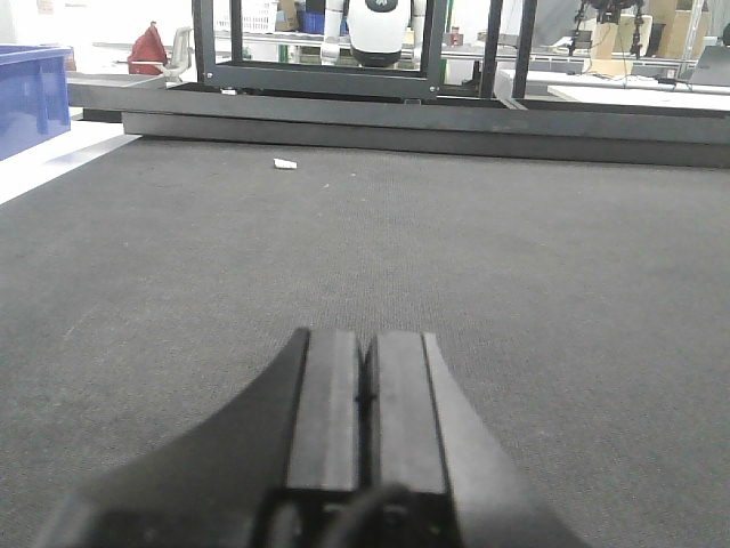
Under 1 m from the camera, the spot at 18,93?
yes
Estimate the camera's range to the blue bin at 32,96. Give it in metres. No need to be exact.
0.86
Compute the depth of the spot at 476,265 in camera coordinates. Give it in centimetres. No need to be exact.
53
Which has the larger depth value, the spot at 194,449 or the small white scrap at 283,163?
small white scrap at 283,163
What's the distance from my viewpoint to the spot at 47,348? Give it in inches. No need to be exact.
15
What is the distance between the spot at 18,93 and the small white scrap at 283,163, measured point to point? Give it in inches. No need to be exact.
16
